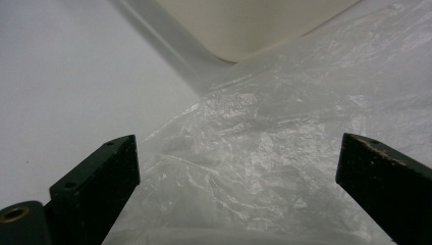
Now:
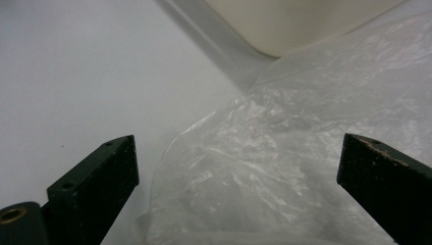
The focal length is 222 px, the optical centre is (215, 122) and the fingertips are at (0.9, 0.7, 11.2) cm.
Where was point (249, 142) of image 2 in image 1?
[205, 146]
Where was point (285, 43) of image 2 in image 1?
[240, 49]
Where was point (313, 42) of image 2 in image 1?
[264, 47]
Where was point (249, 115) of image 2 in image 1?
[203, 121]
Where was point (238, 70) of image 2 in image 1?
[199, 77]
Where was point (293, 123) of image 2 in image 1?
[248, 125]
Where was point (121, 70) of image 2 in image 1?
[87, 84]
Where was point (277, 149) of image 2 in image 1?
[233, 151]
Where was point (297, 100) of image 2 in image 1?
[250, 103]
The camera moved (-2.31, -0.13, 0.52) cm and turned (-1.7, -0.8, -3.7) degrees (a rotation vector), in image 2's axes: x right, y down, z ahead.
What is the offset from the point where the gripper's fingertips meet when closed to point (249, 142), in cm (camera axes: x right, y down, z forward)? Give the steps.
Same point in image 1: (205, 146)
Lens distortion: small
With the camera's turn undone = (205, 146) rotated by (1.7, 0.8, 3.7) degrees = (207, 139)
Parallax in x = 207 - 249 = -42 px
Pixels from centre = 207 - 215 = -8 px
Depth = (focal length * move right - pixels from centre * move ahead) / parallax = (222 * (-2.31) - (-8) * 0.52) / (-42) = (-512.82 - (-4.16)) / (-42) = -508.66 / (-42) = 12.1 cm
Right of the camera = (x - centre x) * depth / focal length = (249 - 215) * 12.1 / 222 = 1.9 cm
Down from the camera = (y - centre y) * depth / focal length = (142 - 122) * 12.1 / 222 = 1.1 cm
From the fingertips = (right, down, depth) - fingertips = (1.9, 1.1, 12.1) - (0.9, 0.7, 11.2) = (1.0, 0.4, 0.9) cm
Would closing now pinch that exact spot? maybe
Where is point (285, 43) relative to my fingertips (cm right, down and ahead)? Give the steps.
Same point in image 1: (240, 49)
Lens distortion: small
With the camera's turn undone = (240, 49) rotated by (1.7, 0.8, 3.7) degrees = (248, 43)
Parallax in x = 248 - 285 = -37 px
Pixels from centre = 248 - 215 = 33 px
Depth = (focal length * move right - pixels from centre * move ahead) / parallax = (222 * (-2.31) - 33 * 0.52) / (-37) = (-512.82 - 17.16) / (-37) = -529.98 / (-37) = 14.3 cm
Right of the camera = (x - centre x) * depth / focal length = (285 - 215) * 14.3 / 222 = 4.5 cm
Down from the camera = (y - centre y) * depth / focal length = (43 - 122) * 14.3 / 222 = -5.1 cm
From the fingertips = (right, down, depth) - fingertips = (4.5, -5.1, 14.3) - (0.9, 0.7, 11.2) = (3.6, -5.8, 3.1) cm
Would closing now pinch that exact spot? no
